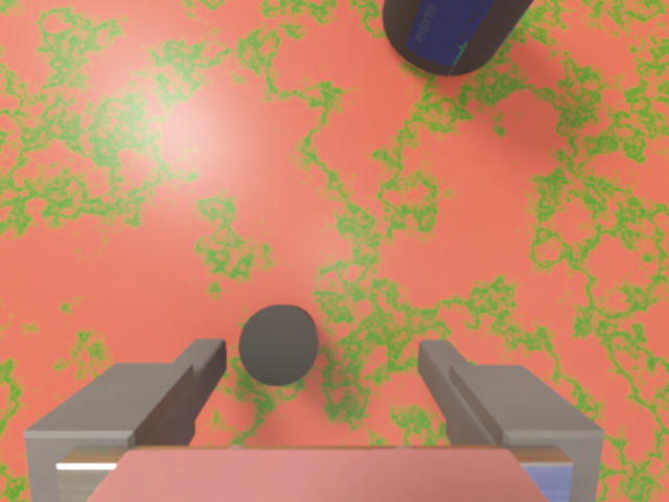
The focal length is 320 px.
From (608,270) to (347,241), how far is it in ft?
0.482

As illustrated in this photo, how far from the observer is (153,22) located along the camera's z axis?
0.185 m

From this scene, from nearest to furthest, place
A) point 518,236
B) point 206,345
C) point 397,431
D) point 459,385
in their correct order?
1. point 459,385
2. point 206,345
3. point 397,431
4. point 518,236

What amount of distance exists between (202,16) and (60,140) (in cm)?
10.5

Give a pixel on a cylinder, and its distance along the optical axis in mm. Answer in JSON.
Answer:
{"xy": [278, 344], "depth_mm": 113}

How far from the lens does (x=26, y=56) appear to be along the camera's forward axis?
176mm

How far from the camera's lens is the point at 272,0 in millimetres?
193

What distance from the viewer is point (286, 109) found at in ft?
0.598

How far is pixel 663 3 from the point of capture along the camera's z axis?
21.5 cm

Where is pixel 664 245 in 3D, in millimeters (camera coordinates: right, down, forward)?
(189, -3, 185)

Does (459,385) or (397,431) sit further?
(397,431)

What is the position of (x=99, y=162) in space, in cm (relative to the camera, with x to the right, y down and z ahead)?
(-12.3, -4.6, 16.9)

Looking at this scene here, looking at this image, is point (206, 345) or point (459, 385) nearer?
point (459, 385)

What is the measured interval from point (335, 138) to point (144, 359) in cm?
14.9

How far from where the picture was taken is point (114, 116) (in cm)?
17.4

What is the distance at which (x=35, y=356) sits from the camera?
0.498 feet

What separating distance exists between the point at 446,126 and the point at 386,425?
0.165 meters

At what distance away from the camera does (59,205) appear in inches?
6.47
